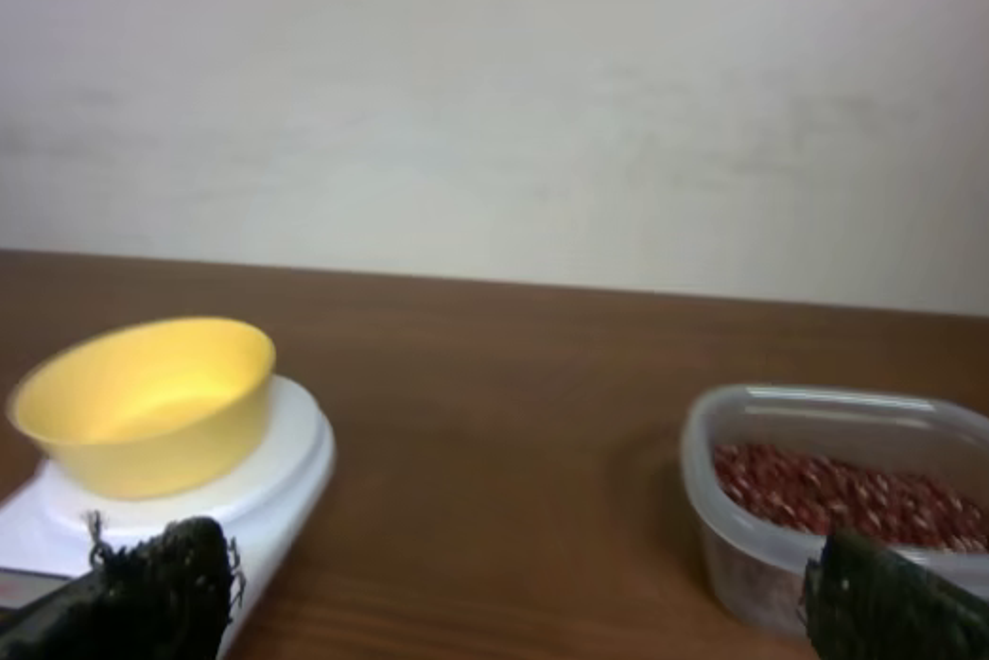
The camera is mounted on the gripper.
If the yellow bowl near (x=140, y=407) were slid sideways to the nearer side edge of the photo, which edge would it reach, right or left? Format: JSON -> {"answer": "left"}
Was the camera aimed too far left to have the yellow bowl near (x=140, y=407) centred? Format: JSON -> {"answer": "no"}
